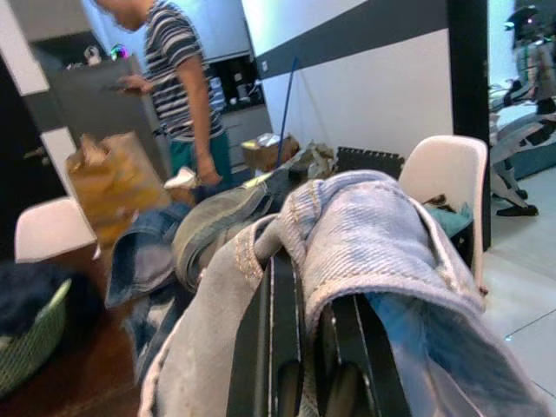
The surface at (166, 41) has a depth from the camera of 54 inches.
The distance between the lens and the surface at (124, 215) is 32 inches.
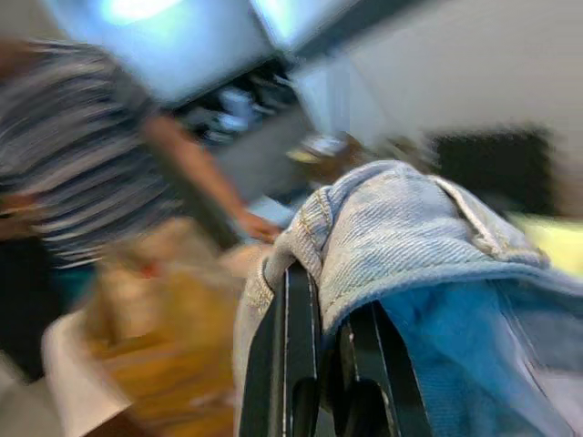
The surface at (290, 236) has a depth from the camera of 4 inches.
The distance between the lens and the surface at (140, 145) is 39 inches.
